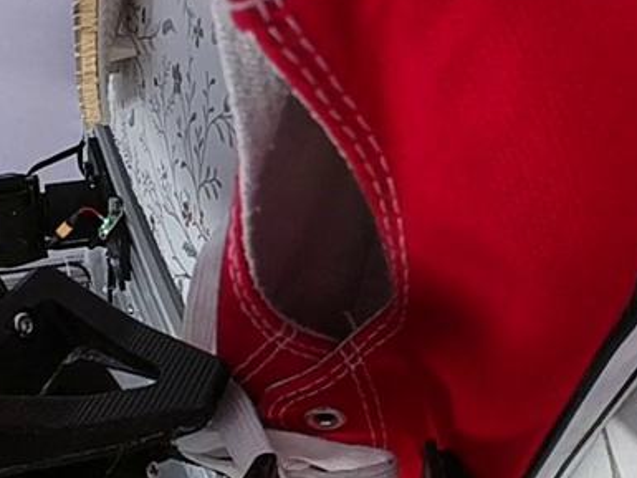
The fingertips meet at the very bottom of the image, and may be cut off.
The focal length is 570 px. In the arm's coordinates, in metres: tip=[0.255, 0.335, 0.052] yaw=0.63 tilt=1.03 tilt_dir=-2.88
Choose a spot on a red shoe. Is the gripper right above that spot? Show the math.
Red shoe: at (500, 106)
Spot straight below the gripper: (395, 458)
Offset right in the image ~ 0.032 m
Offset up in the image ~ 0.064 m
Image right, in the arm's axes = (cos(yaw), sin(yaw)) = (cos(0.63), sin(0.63)) = (0.808, 0.589)
Image up, in the arm's axes = (-sin(yaw), cos(yaw)) = (-0.589, 0.808)
Move = offset right * image right + offset up * image up = 0.032 * (0.808, 0.589) + 0.064 * (-0.589, 0.808) = (-0.012, 0.071) m
New position = tip + move = (0.255, 0.335) + (-0.012, 0.071) = (0.243, 0.406) m
Length of the move = sqrt((-0.012)**2 + 0.071**2) = 0.072 m
Lined up (within 0.02 m)? 0.072 >= 0.02, so no
